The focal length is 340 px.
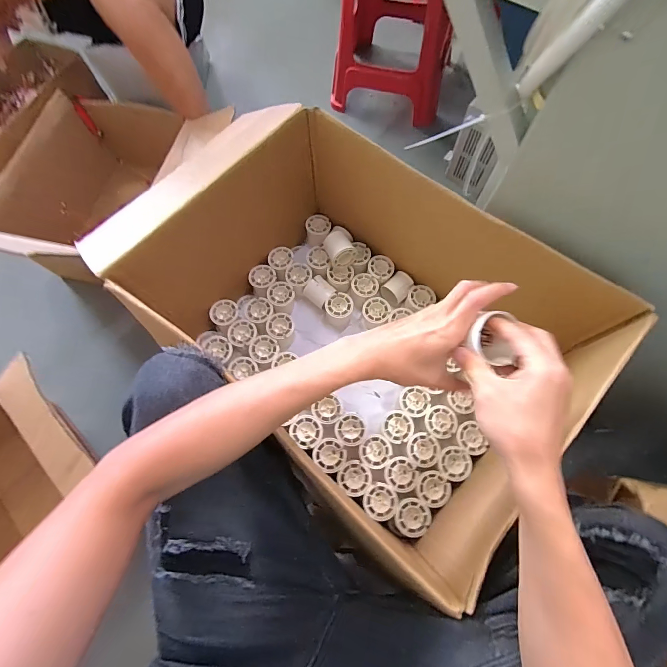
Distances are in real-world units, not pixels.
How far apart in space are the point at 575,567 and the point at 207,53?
164.1 centimetres

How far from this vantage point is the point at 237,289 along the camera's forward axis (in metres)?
0.708

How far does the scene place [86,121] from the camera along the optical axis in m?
0.957

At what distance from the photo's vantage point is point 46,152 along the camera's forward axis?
2.870 feet

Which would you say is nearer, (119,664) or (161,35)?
(119,664)

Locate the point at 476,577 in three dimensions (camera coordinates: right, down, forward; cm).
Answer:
(13.8, 23.5, 32.7)

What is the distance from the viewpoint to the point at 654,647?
276 millimetres

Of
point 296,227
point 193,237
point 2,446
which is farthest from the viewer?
point 2,446

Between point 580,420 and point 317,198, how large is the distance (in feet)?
1.963

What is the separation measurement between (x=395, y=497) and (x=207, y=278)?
0.501 meters

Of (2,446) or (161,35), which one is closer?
(161,35)

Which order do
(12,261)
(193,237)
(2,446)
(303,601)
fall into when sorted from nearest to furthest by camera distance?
(303,601) → (193,237) → (2,446) → (12,261)

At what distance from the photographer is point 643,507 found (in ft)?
1.463

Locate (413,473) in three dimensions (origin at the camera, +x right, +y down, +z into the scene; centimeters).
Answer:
(13.4, 23.6, 57.2)

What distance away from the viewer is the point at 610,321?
46.3 cm

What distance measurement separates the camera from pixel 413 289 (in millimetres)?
694

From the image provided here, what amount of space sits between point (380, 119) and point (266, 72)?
49.3cm

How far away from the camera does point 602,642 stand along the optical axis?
0.246 meters

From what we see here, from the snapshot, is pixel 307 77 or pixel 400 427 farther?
pixel 307 77

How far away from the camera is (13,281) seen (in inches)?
41.28

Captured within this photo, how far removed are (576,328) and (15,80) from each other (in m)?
1.430

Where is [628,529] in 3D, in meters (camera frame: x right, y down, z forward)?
(0.259, 0.171, 0.297)

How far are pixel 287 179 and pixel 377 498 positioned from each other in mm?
582
